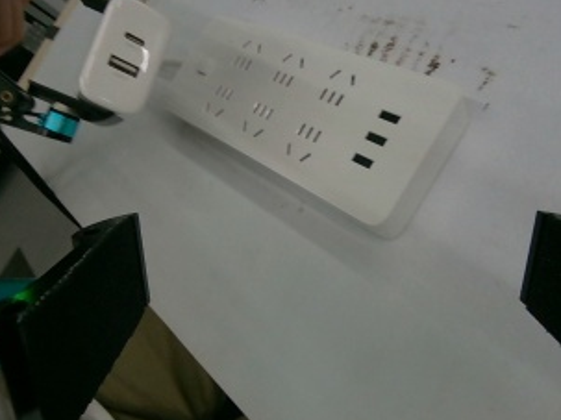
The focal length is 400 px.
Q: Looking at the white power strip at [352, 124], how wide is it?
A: The white power strip at [352, 124] measures 0.084 m across.
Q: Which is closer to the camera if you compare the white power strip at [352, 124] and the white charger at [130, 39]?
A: Looking at the white power strip at [352, 124] and the white charger at [130, 39], the camera sits closer to the white charger.
